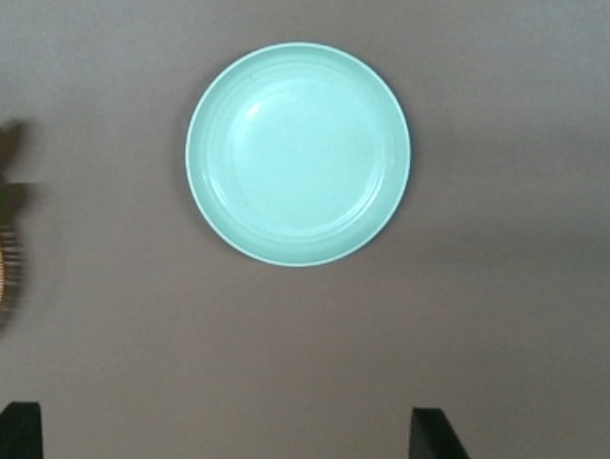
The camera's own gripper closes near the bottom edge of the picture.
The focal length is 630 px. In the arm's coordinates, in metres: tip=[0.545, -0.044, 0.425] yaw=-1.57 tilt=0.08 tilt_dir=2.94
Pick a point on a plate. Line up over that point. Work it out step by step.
Plate: at (299, 152)
Spot straight below the gripper: (262, 200)
Offset right in the picture ≈ 0.035 m
Offset up in the picture ≈ 0.043 m
Picture right, in the arm's axes = (cos(yaw), sin(yaw)) = (cos(-1.57), sin(-1.57)) = (0.001, -1.000)
Picture up, in the arm's axes = (-sin(yaw), cos(yaw)) = (1.000, 0.001)
Move = offset right · picture right + offset up · picture up = 0.035 · (0.001, -1.000) + 0.043 · (1.000, 0.001) = (0.043, -0.035) m
Target = tip + move = (0.545, -0.044) + (0.043, -0.035) = (0.588, -0.079) m
Length of the move = √(0.043² + (-0.035)²) = 0.055 m
Already lined up (within 0.02 m)? 0.055 ≥ 0.02, so no
